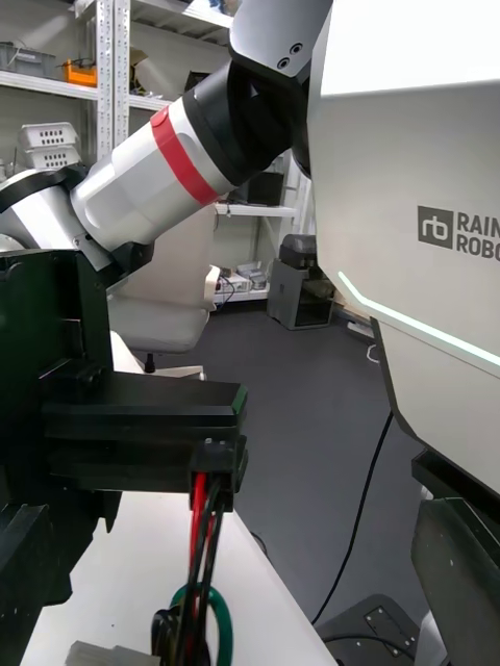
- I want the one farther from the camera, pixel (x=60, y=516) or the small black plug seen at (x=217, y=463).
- Pixel (x=60, y=516).
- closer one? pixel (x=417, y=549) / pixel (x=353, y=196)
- Pixel (x=417, y=549).
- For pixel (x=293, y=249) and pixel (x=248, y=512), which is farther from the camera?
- Pixel (x=293, y=249).
